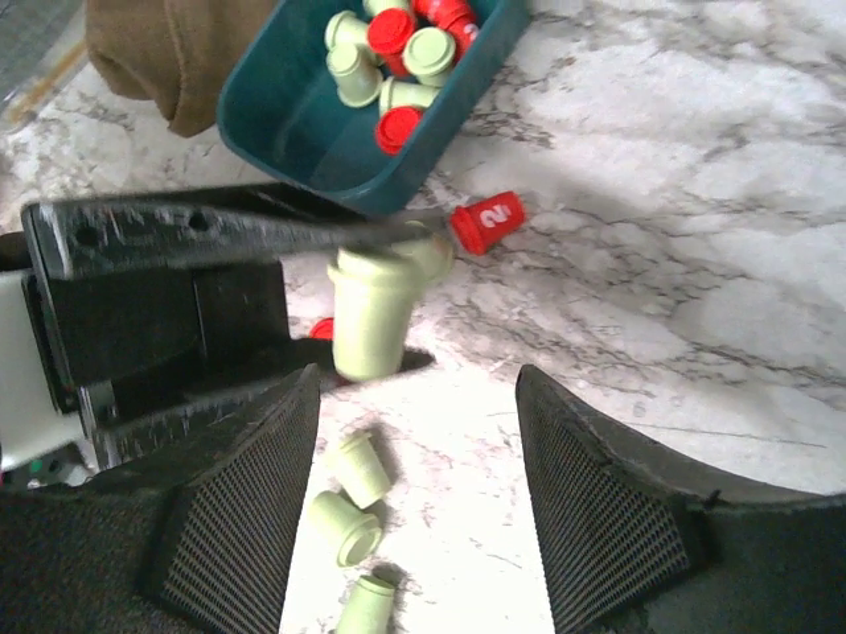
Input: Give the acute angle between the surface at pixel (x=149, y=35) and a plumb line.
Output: 46°
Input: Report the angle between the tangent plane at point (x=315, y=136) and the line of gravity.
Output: 89°
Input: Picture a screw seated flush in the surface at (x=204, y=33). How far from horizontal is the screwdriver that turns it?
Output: 22°
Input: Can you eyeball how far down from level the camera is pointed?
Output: 69°
